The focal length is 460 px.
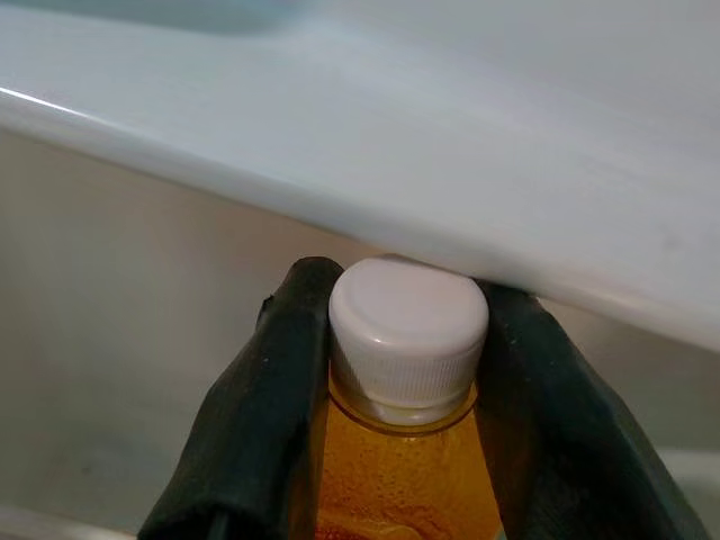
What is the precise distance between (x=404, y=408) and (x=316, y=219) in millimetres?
34

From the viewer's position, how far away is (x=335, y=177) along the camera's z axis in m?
0.07

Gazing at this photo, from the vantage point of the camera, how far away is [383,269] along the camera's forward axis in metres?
0.08

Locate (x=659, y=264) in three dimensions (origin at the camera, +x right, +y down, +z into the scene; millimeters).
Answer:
(50, 0, 75)

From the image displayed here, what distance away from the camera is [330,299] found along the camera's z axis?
3.01 inches

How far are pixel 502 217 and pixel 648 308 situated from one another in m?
0.03

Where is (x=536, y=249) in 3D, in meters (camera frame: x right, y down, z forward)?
(0.030, -0.003, 0.075)

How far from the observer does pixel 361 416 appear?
3.07 inches

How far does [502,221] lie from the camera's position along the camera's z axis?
0.08 m

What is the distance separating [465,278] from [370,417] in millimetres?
29

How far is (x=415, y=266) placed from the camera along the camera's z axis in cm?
7.7

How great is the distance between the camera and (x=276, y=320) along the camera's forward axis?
0.07 meters

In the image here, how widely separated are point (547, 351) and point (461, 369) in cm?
1.4

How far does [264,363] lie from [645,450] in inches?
2.04

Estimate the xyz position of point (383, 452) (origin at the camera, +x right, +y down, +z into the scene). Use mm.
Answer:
(4, 33, 81)

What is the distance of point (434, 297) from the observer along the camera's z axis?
0.08m

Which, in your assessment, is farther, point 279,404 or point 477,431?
point 477,431

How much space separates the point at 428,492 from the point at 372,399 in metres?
0.03

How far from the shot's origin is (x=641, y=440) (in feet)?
0.20
